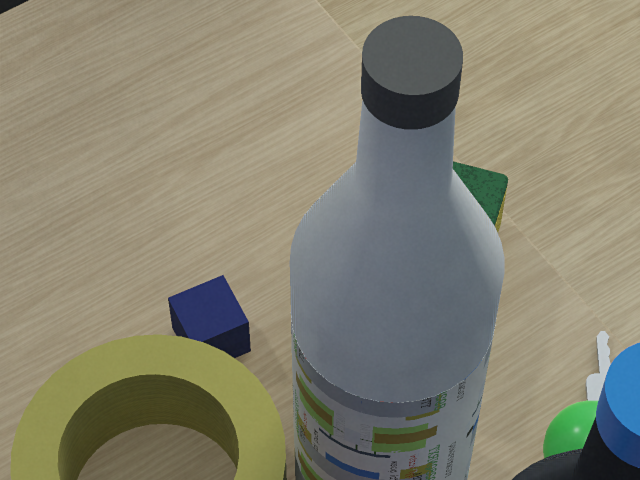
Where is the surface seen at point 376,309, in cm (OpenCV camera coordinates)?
(1.9, 2.3, 56.7)

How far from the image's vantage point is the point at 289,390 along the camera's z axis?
777 mm

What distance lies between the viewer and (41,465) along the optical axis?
70.4 cm

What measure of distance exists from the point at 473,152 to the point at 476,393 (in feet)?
3.93

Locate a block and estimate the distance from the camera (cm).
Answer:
(211, 317), 76.6 cm

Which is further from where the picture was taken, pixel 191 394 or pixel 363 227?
pixel 191 394

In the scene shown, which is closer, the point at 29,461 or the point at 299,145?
the point at 29,461

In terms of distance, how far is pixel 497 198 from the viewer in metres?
0.79

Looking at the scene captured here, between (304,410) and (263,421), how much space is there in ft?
0.21

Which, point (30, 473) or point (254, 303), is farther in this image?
point (254, 303)

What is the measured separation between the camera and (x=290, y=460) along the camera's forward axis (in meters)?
0.76

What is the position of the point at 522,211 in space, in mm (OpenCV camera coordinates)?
(214, -30, 1781)

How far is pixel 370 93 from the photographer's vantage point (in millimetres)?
502

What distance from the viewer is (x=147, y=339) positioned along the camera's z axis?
73.7cm

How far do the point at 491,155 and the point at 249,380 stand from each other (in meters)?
1.12

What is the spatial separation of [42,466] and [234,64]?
0.27 meters

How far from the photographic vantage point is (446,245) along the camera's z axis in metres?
0.56

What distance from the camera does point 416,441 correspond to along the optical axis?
2.086 feet
